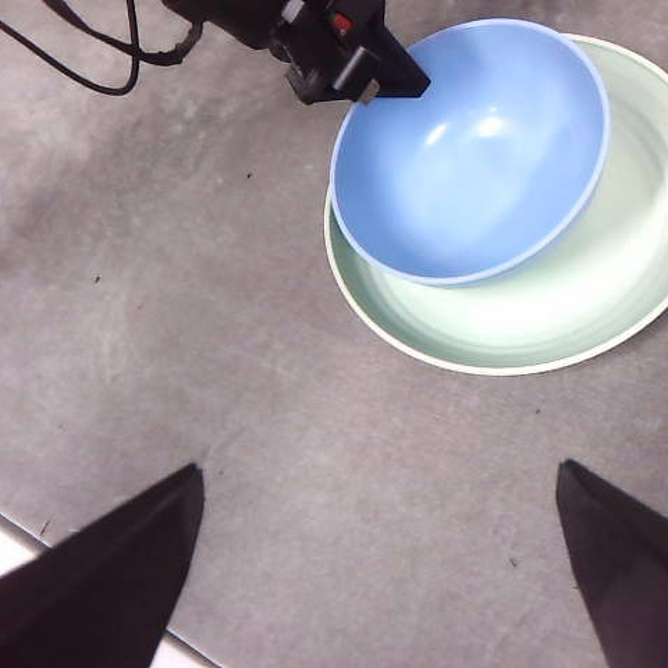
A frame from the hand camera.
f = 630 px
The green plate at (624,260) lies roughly 0.241 metres from the fingertips.
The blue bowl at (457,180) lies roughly 0.268 metres from the fingertips.
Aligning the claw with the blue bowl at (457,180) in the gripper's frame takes 0.044 metres right and 0.023 metres up.
